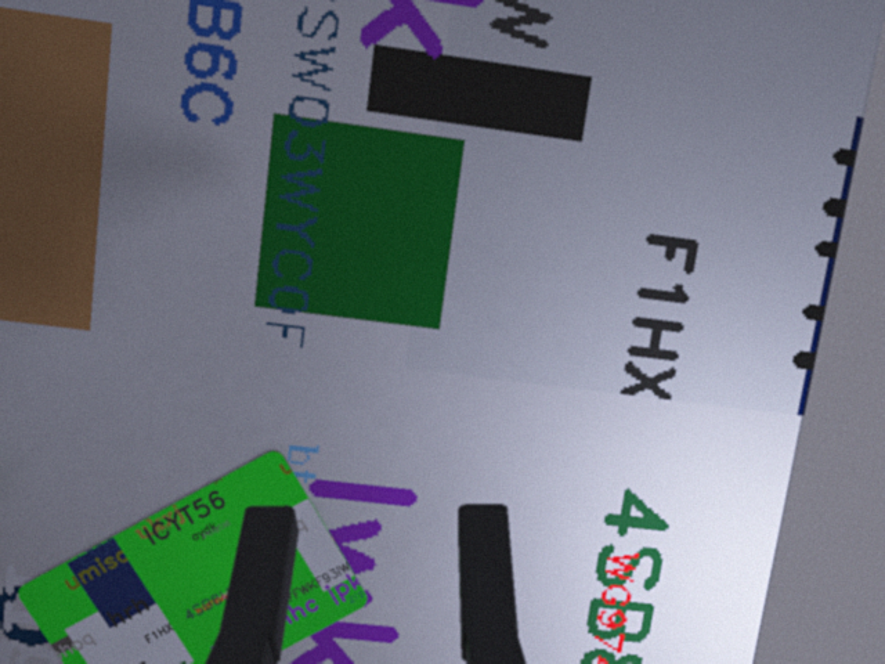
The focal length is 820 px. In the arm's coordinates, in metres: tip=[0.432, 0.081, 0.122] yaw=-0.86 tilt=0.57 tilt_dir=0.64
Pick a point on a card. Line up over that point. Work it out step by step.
Card: at (185, 576)
Where the gripper would land: (384, 387)
Offset right in the picture ≈ -0.058 m
Offset up in the picture ≈ -0.054 m
Picture right, in the arm's axes = (cos(yaw), sin(yaw)) = (cos(-0.86), sin(-0.86)) = (0.652, -0.758)
Picture up, in the arm's axes = (-sin(yaw), cos(yaw)) = (0.758, 0.652)
Move = offset right * picture right + offset up * picture up = -0.058 * (0.652, -0.758) + (-0.054) * (0.758, 0.652) = (-0.079, 0.009) m
Target = tip + move = (0.432, 0.081) + (-0.079, 0.009) = (0.353, 0.090) m
Distance to move = sqrt((-0.079)^2 + 0.009^2) = 0.080 m
Lined up before the move (within 0.02 m)? 0.080 >= 0.02, so no
